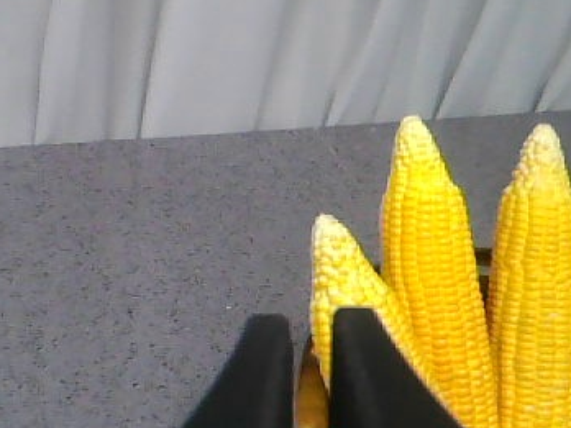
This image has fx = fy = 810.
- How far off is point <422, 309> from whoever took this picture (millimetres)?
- About 366 mm.
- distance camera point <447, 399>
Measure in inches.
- About 14.4 in.
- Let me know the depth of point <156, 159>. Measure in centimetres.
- About 67.1 cm.
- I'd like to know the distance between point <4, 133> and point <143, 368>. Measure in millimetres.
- About 250 mm.
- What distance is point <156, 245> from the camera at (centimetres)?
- About 59.2 cm.
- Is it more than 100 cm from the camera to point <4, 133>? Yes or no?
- No.
